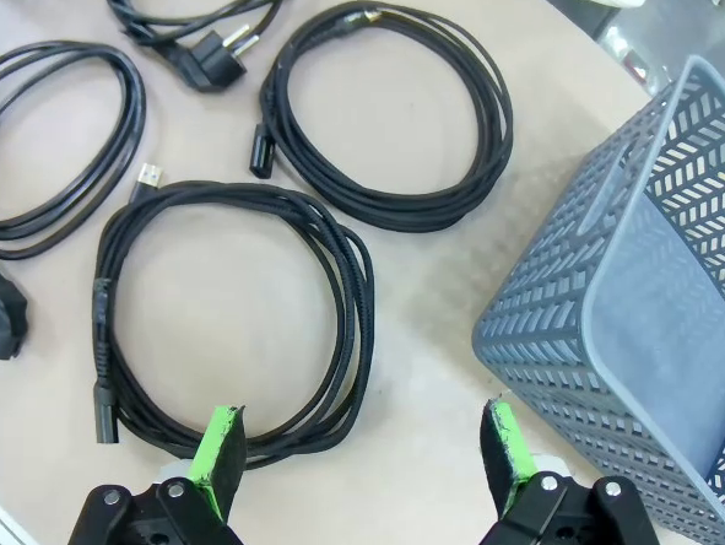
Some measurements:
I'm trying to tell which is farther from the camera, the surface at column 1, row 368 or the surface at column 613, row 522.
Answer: the surface at column 1, row 368
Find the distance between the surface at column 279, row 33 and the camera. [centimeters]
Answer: about 28.2 centimetres
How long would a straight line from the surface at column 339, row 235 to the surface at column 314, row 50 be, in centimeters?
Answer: about 14.9 centimetres
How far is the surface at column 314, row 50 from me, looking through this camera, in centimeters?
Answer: about 28.3 centimetres
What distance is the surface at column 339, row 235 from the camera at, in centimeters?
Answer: about 22.6 centimetres
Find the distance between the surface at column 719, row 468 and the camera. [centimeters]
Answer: about 27.6 centimetres
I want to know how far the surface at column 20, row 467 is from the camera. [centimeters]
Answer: about 20.1 centimetres
